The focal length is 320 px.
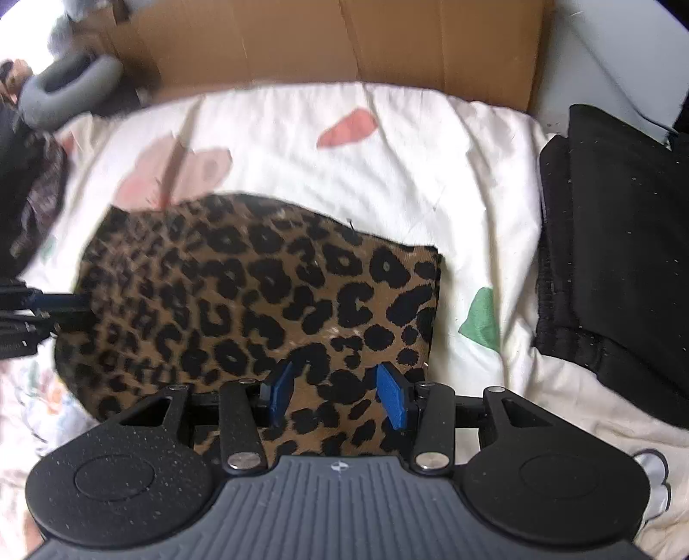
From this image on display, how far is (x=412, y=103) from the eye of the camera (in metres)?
0.305

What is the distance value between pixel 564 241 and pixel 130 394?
1.117 feet

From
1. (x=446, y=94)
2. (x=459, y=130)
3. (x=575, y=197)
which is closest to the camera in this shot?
(x=575, y=197)

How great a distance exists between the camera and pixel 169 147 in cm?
33.5

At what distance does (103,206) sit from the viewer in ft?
1.049

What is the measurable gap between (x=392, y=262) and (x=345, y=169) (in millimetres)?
124

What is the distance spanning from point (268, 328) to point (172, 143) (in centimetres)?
32.2

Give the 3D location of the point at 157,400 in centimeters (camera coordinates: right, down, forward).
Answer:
(-5.5, 2.9, 7.5)

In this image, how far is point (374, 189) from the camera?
0.865 ft

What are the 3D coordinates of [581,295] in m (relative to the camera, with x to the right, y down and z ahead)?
(0.161, -0.002, 0.179)

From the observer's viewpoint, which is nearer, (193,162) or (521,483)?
(521,483)

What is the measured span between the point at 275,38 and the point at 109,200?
32.4 centimetres

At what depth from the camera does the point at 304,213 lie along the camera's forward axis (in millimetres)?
217

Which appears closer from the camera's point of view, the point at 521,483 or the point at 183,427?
the point at 521,483

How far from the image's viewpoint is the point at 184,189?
305mm

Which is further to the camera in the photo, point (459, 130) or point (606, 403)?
point (459, 130)

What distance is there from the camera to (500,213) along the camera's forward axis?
0.751 feet

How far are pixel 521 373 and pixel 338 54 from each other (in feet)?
1.376

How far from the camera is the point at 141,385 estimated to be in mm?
182

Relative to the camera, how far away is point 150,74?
0.475 metres

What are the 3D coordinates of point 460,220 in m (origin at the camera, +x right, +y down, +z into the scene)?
(0.086, -0.060, 0.232)

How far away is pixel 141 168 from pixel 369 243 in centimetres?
34.5

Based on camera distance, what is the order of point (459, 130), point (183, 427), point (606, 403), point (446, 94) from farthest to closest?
point (446, 94) → point (459, 130) → point (606, 403) → point (183, 427)
